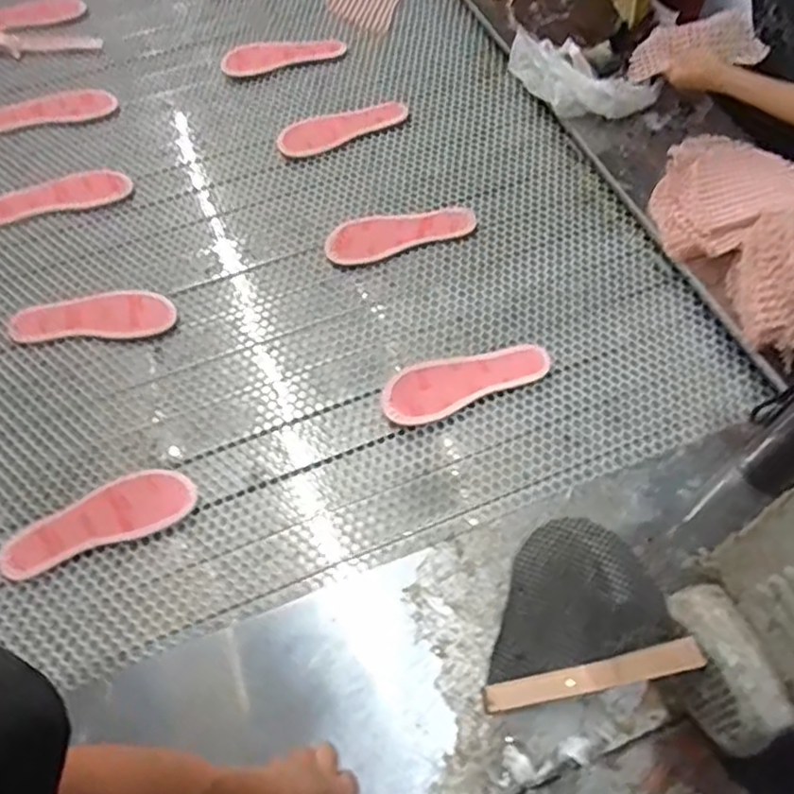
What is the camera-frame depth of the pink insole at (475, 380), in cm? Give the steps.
Edges: (381, 405), (550, 359)
Physical size across the view ≈ 23.1 cm
Apparent size = √((550 - 381)² + (405 - 359)²) = 175 px
Focal length ≈ 670 px
Distance = focal length · physical size / apparent size = 670 · 23.1 / 175 = 88.4 cm
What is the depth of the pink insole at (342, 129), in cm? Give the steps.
Edges: (277, 146), (408, 112)
Physical size across the view ≈ 22.8 cm
Apparent size = √((408 - 277)² + (146 - 112)²) = 135 px
Distance = focal length · physical size / apparent size = 670 · 22.8 / 135 = 113.2 cm
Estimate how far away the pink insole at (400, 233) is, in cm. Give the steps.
Edges: (324, 250), (476, 220)
Physical size across the view ≈ 23.4 cm
Apparent size = √((476 - 324)² + (250 - 220)²) = 155 px
Distance = focal length · physical size / apparent size = 670 · 23.4 / 155 = 101.1 cm
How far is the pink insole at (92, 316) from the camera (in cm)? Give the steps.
Edges: (8, 321), (177, 314)
Physical size across the view ≈ 24.0 cm
Apparent size = √((177 - 8)² + (321 - 314)²) = 169 px
Distance = focal length · physical size / apparent size = 670 · 24.0 / 169 = 95.1 cm
